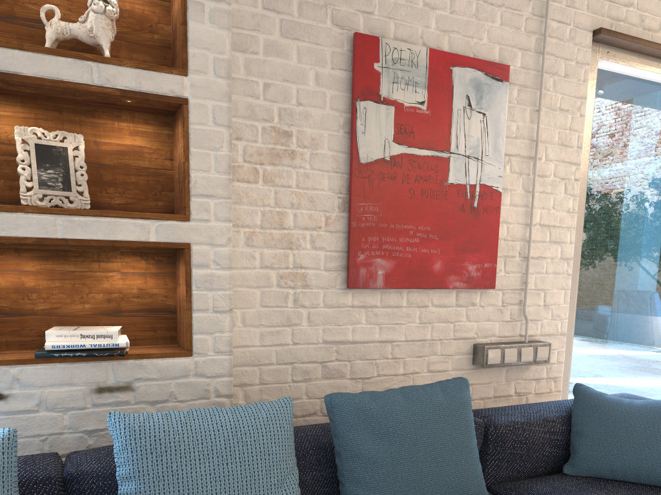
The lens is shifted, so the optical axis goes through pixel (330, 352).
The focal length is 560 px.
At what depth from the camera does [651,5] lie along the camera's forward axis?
2.73m

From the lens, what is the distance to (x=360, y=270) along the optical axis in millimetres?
2244

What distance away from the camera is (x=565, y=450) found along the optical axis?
89.0 inches

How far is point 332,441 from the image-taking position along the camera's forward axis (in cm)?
186

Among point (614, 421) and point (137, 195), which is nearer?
point (137, 195)

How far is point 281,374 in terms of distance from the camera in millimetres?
2203

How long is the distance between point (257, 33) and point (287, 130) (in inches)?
13.0

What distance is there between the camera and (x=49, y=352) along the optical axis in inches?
66.1

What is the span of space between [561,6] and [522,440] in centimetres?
194

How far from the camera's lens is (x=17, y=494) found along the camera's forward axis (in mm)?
1397

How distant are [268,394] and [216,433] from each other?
2.15 ft

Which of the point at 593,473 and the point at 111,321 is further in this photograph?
the point at 593,473

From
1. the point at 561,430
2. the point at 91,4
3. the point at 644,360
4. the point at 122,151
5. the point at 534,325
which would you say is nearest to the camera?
the point at 91,4

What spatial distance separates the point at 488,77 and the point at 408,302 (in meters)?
1.00

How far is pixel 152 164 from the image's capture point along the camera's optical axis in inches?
74.5

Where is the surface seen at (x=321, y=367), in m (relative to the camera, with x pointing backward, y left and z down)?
(-2.27, 0.04, 0.06)

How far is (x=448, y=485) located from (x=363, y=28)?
1.71 m

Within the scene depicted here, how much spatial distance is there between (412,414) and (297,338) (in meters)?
0.62

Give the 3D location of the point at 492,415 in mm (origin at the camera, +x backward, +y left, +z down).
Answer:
(-2199, -632, 247)

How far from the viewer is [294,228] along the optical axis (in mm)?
2135

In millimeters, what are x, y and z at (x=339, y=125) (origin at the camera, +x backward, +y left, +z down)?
(-2151, -33, -869)

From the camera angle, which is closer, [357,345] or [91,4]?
[91,4]

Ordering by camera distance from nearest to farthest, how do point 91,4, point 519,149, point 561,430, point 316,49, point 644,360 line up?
point 91,4, point 316,49, point 561,430, point 519,149, point 644,360
